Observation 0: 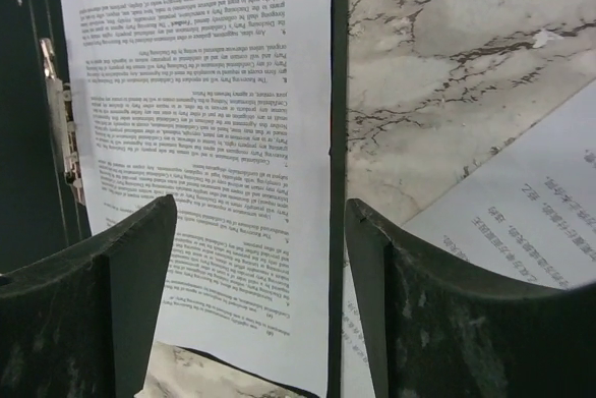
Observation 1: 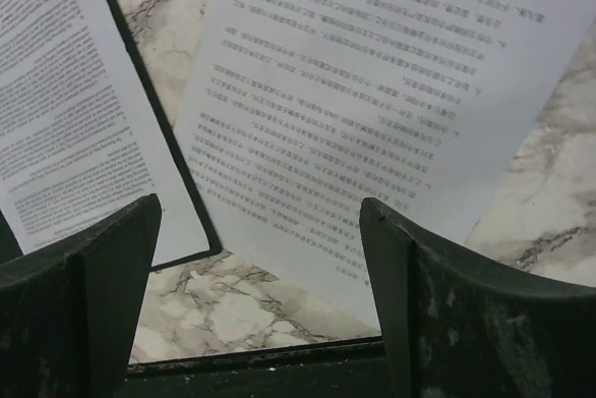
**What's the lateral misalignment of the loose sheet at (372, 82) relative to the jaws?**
right 0.066 meters

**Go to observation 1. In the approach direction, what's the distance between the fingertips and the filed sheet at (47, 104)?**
0.168 meters

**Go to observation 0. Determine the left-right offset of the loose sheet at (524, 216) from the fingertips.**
right 0.120 meters

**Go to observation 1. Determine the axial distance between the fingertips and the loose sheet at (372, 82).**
0.107 meters

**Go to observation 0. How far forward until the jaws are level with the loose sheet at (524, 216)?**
0.013 meters

